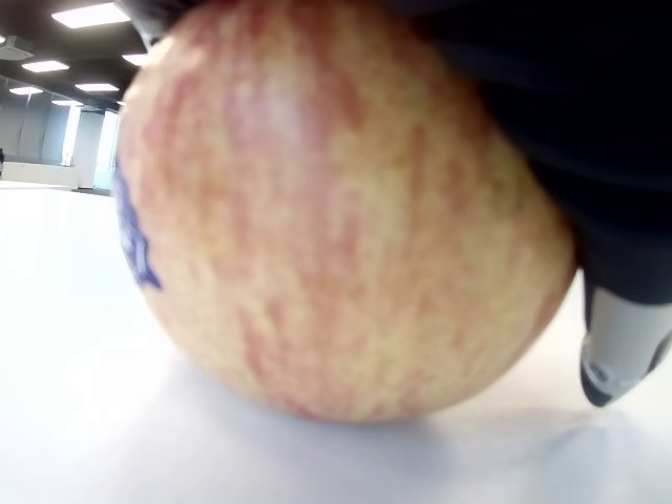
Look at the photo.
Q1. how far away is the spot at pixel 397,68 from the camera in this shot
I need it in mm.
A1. about 57 millimetres

